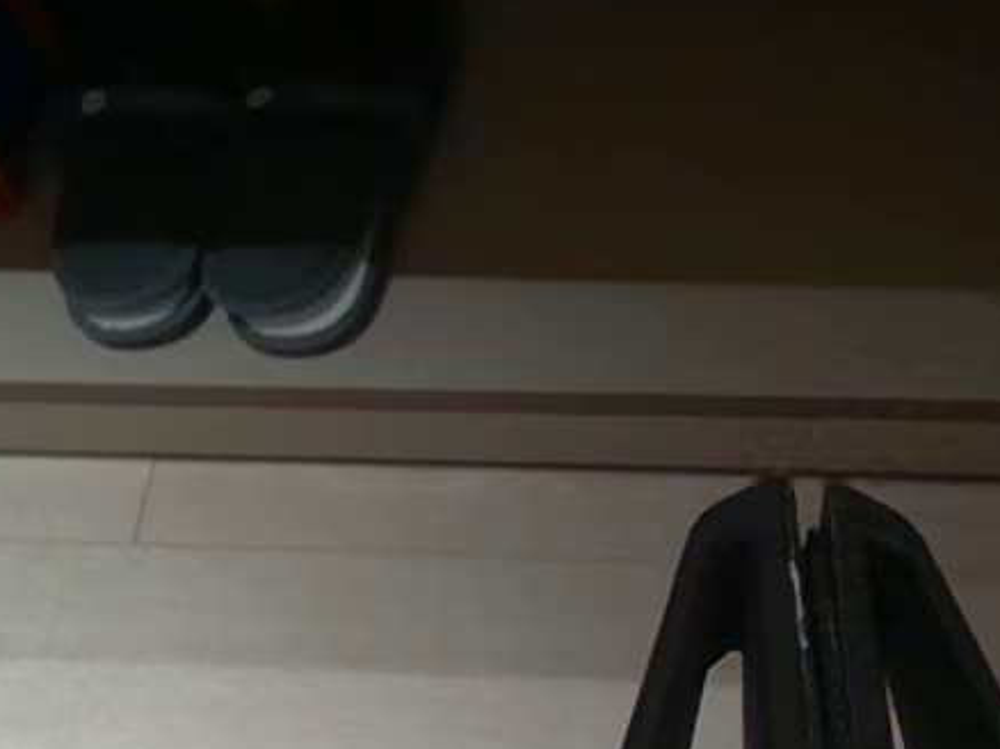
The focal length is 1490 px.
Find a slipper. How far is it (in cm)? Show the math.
Position in the image: (165, 14)
Endpoints: (62, 135), (229, 160)
Size in pixels = √((229 − 62)² + (160 − 135)²) = 169 px
Real size ≈ 9.4 cm
Depth = focal length × real size / size in pixels = 1490 × 9.4 / 169 = 82.9 cm
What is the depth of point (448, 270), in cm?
79.8
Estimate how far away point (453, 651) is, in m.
0.777
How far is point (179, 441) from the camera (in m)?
0.816
